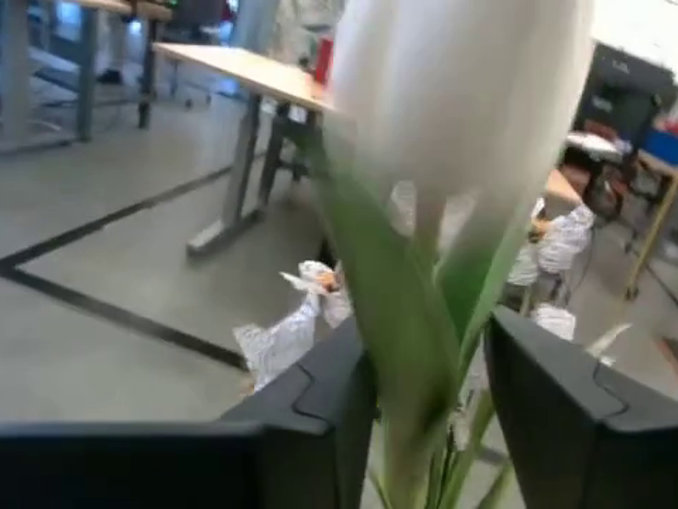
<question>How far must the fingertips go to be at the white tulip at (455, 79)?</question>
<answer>58 mm</answer>
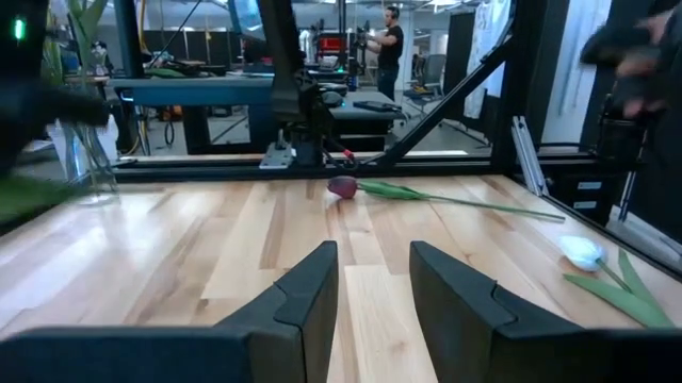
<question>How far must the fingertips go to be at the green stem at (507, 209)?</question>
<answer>440 mm</answer>
